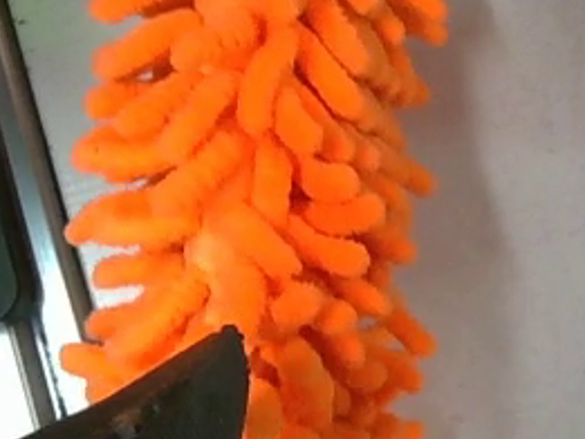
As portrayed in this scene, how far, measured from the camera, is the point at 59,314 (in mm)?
267

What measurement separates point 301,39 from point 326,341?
6.4cm

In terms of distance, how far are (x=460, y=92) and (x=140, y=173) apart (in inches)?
4.72

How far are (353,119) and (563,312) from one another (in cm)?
9.8

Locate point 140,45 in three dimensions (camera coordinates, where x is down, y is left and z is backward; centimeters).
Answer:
(-3.6, 3.1, -19.4)

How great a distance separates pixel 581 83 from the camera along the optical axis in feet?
0.87

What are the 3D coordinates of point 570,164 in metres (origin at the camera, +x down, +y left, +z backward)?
(-0.017, -0.084, -0.261)

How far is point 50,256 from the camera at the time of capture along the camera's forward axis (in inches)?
10.66

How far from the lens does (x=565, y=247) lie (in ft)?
0.84

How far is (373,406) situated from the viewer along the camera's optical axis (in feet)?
0.65

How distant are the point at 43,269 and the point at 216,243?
0.11 metres

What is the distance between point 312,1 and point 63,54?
0.12 m

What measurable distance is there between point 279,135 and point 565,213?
0.11 meters

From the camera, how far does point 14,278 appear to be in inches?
10.30

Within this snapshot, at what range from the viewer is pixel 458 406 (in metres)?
0.25

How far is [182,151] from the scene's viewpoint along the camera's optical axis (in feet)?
0.60

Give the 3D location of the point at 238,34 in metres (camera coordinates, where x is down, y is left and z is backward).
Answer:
(-0.037, 0.010, -0.187)

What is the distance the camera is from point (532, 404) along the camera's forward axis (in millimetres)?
245
